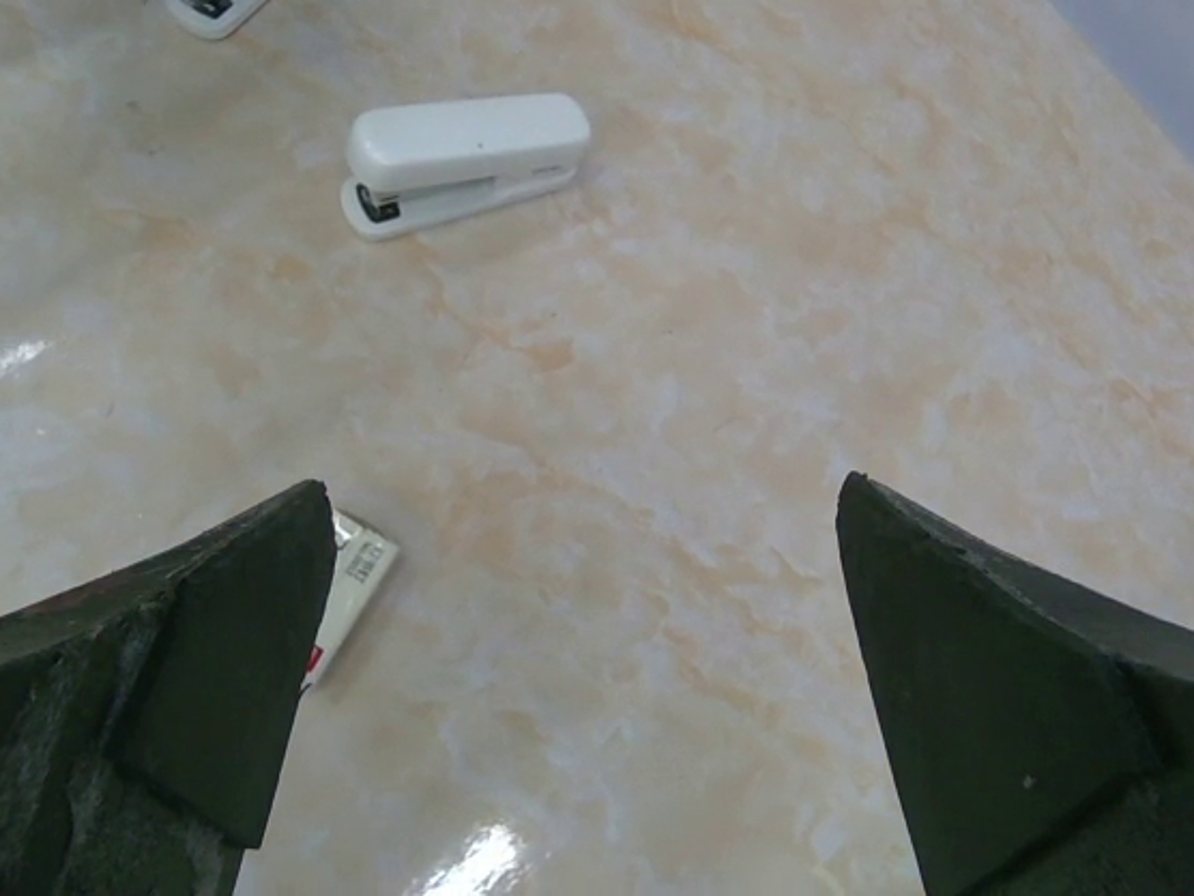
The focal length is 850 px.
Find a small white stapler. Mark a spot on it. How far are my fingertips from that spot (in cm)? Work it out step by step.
Where the fingertips would meet: pixel (588, 502), depth ≈ 14.9 cm
Small white stapler: pixel (454, 160), depth ≈ 32.3 cm
Ahead = object depth - fingertip depth = 32.3 - 14.9 = 17.4 cm
Right of the fingertips ≈ -5.6 cm
Down from the fingertips ≈ -10.7 cm
Distance = √(ahead² + right² + down²) = √(17.4² + (-5.6)² + (-10.7)²) = 21.2 cm
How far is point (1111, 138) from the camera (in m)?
0.51
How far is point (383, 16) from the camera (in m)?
0.39
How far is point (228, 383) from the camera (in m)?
0.32
